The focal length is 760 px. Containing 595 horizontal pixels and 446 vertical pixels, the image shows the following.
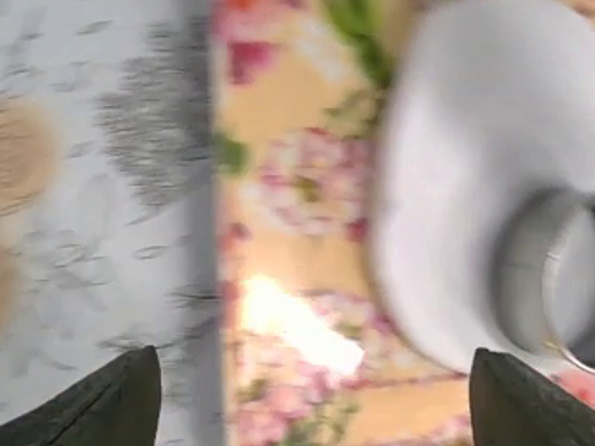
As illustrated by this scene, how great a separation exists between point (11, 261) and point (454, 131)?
0.153m

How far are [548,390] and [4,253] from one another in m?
0.165

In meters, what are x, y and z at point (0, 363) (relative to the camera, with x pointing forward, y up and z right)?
(0.222, -0.041, -0.086)

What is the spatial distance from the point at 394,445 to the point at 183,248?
107 mm

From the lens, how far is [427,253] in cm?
26.9

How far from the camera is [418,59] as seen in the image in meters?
0.267

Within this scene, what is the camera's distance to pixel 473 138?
0.275 meters

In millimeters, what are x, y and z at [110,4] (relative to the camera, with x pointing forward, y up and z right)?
(237, 66, -56)

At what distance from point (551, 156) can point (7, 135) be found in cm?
19.4

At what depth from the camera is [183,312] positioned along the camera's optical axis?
9.64 inches

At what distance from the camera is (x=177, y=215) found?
24.5 cm

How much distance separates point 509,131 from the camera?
28.2 cm

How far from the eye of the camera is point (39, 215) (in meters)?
0.227

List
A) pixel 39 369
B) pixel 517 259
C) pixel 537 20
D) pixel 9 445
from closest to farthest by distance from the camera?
pixel 9 445
pixel 39 369
pixel 517 259
pixel 537 20

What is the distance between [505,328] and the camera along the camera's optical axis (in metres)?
0.286

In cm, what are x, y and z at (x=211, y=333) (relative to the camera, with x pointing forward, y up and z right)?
(24.9, -3.6, -2.8)

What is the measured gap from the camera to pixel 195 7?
0.249 meters

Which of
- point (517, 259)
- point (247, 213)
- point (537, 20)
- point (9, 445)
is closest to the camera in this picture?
point (9, 445)

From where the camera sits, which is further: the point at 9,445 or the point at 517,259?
the point at 517,259

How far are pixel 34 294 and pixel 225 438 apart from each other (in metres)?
0.077

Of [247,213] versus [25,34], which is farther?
[247,213]

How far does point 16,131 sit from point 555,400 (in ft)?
0.572

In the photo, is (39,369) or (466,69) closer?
(39,369)
